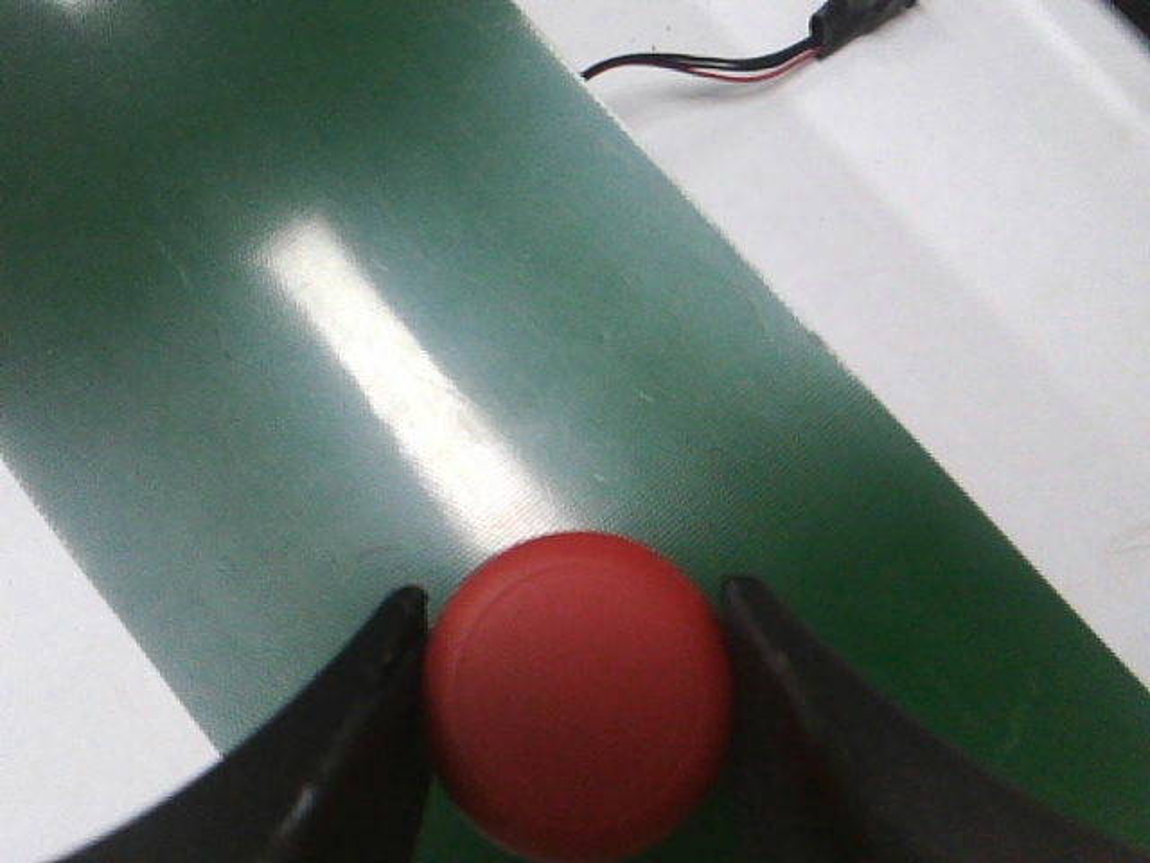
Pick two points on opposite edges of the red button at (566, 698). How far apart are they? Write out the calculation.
Physical size ≈ 3.4 cm
Opposite edges: (428, 708), (729, 687)
Size in the image = √((729 − 428)² + (708 − 687)²) = 302 px
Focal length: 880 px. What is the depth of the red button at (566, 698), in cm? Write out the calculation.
Distance from the camera = focal length × physical size ÷ size in the image = 880 × 3.4 ÷ 302 = 9.9 cm
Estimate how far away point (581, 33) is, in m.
0.285
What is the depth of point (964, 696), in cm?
17.6
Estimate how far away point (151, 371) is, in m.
0.191
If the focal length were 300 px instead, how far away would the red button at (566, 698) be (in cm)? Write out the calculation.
Distance from the camera = focal length × physical size ÷ size in the image = 300 × 3.4 ÷ 302 = 3.4 cm
